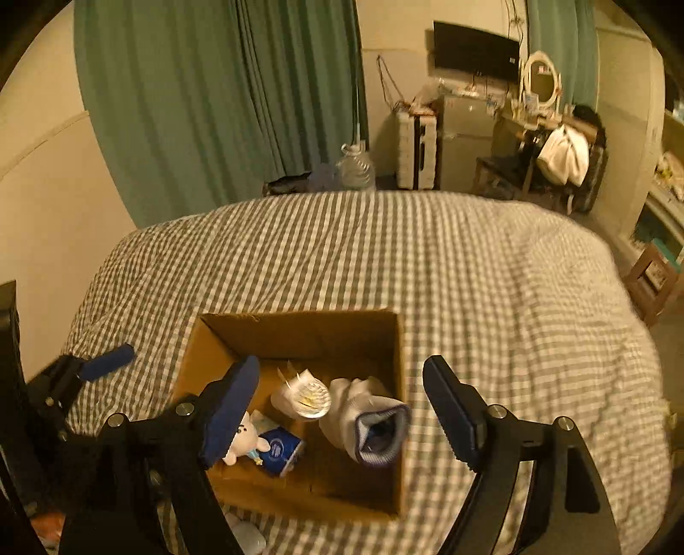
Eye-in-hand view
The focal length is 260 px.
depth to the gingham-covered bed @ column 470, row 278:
38.5 cm
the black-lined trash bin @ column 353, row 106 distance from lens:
no black-lined trash bin in view
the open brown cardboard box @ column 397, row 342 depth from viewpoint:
23.0 cm
